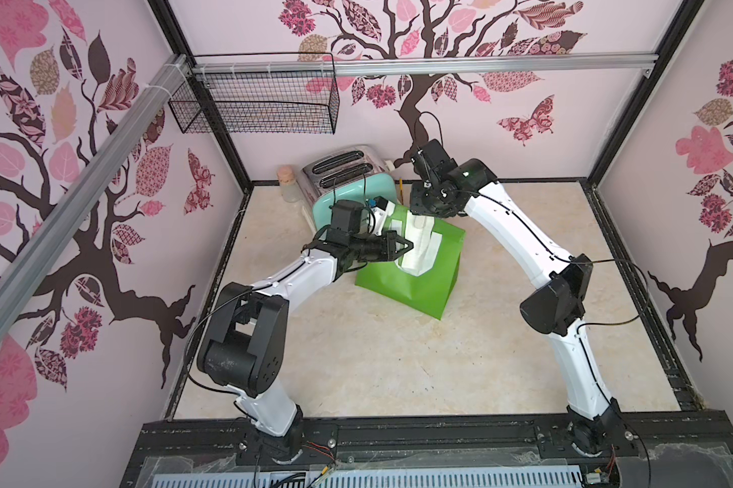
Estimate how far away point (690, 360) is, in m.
0.877
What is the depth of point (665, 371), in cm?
85.2
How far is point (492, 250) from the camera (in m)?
1.065
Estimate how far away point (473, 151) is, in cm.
120.8
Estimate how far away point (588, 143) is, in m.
1.192
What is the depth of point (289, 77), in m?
0.929
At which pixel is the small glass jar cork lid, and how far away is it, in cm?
(287, 174), 110.5 cm
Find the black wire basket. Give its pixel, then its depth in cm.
(203, 103), 97.8 cm
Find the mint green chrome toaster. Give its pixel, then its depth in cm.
(358, 172), 100.4 cm
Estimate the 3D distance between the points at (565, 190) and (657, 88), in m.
0.373
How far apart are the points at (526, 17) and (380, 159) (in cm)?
51.4
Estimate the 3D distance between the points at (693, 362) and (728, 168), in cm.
45.8
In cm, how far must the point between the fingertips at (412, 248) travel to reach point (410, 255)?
1.9
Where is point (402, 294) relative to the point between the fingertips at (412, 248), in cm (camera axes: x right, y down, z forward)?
-2.3, 11.7, 1.7
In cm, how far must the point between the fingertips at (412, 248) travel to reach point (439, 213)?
13.6
